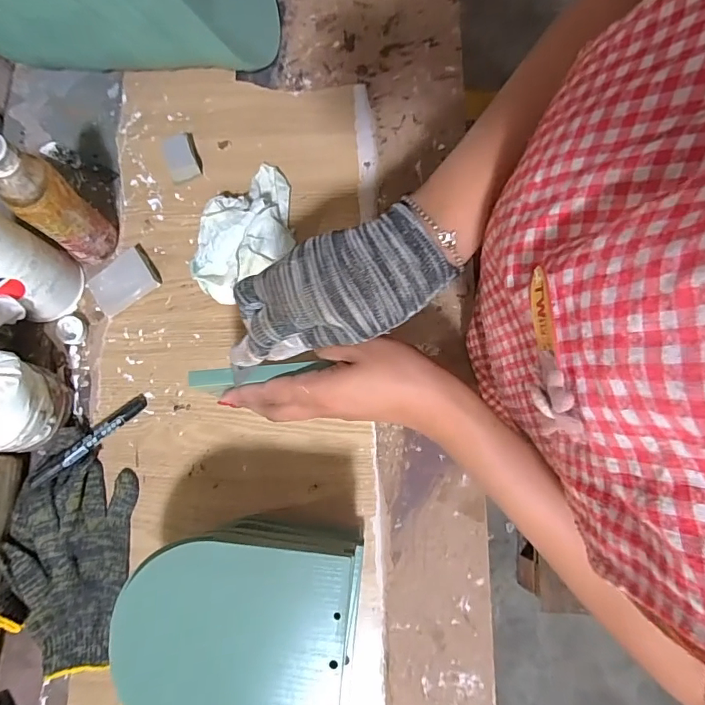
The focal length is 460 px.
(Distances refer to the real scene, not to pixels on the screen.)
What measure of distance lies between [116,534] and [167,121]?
47.9 cm

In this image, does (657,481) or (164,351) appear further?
(164,351)

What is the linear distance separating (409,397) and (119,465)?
334 mm

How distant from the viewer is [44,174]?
39.1 cm

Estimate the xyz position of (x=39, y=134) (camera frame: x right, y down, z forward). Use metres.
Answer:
(-0.388, -0.268, 0.549)

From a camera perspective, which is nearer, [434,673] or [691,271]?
[691,271]

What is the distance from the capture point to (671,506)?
0.140 meters

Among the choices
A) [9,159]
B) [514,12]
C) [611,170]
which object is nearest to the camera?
[611,170]

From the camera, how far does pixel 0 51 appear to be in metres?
0.506

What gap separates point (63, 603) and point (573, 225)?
53.4cm

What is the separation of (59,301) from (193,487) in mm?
249

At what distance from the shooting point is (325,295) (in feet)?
0.884

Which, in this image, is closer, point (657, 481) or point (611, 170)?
point (657, 481)

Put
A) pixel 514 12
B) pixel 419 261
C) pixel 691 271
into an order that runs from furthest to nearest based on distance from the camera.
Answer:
pixel 514 12 → pixel 419 261 → pixel 691 271

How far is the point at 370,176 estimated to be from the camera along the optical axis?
20.99 inches

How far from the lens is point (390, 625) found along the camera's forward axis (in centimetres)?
43.2

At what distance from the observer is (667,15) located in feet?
0.596

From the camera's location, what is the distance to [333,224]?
0.525 m

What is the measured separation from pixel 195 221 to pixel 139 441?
0.256m

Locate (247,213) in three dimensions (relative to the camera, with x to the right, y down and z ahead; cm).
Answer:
(-11.1, -14.4, 47.3)

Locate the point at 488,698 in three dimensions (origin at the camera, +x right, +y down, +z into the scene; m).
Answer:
(0.123, 0.318, 0.417)

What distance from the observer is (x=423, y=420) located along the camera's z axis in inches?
12.41

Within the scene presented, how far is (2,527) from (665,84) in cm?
57.7
